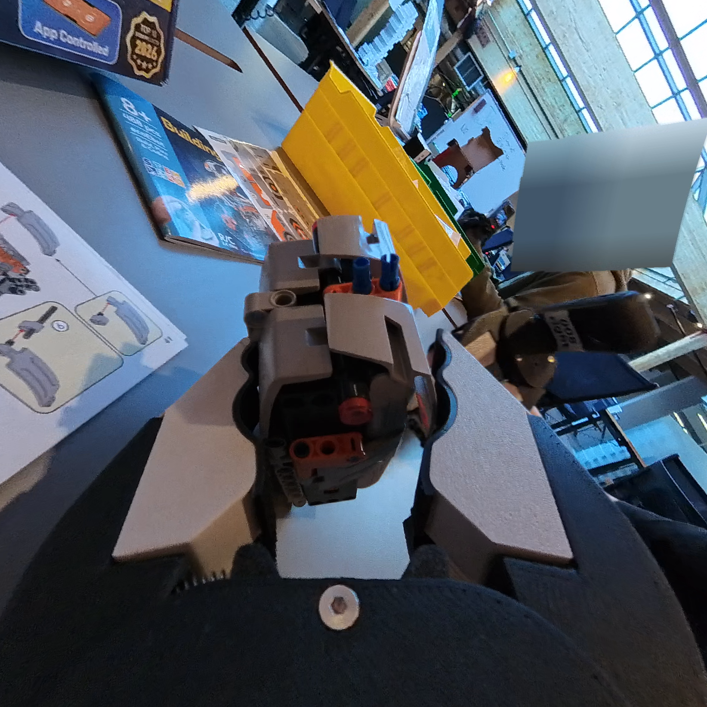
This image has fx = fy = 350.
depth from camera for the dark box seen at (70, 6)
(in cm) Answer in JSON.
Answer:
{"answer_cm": 16.6}
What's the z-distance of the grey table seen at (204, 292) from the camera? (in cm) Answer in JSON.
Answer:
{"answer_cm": 19.9}
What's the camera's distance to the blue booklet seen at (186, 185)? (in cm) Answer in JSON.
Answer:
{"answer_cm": 23.2}
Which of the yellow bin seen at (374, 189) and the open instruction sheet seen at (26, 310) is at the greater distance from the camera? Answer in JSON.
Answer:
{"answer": "yellow bin"}
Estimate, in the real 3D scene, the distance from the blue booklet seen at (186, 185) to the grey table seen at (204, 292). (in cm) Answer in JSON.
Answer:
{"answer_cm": 8.7}
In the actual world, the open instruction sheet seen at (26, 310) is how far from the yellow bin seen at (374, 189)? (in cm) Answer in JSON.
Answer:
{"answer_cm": 37.5}
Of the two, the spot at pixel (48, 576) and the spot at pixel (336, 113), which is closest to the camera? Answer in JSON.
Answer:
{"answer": "spot at pixel (48, 576)"}
